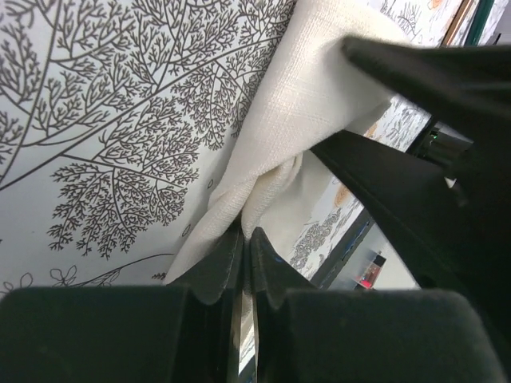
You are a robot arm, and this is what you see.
(1) The cream napkin near (313, 96) is on the left or the right of the end effector? Format: JSON
Solution: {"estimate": "right"}
(2) The cream napkin near (313, 96): how far in front of the fingers, along the direction the hand points (centimetres)? Format: JSON
Solution: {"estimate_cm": 1.7}
